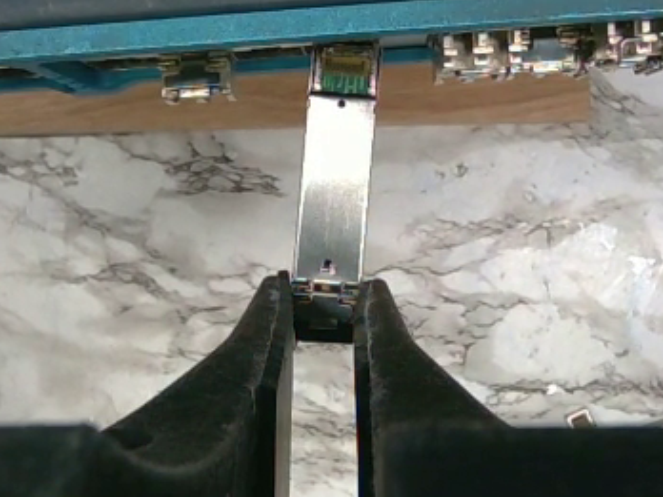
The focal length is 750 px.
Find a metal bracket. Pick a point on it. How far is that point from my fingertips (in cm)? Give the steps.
Where the fingertips would meet: at (336, 294), depth ≈ 14.9 cm
Metal bracket: at (328, 261), depth ≈ 15.1 cm
Forward = object depth − fingertip depth = 15.1 − 14.9 = 0.2 cm
Right of the fingertips ≈ -0.2 cm
Down from the fingertips ≈ -0.6 cm
Distance = √(forward² + right² + down²) = √(0.2² + (-0.2)² + (-0.6)²) = 0.7 cm
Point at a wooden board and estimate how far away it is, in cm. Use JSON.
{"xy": [269, 96], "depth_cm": 42.3}
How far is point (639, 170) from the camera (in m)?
0.423
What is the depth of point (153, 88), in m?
0.426
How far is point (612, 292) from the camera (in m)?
0.422
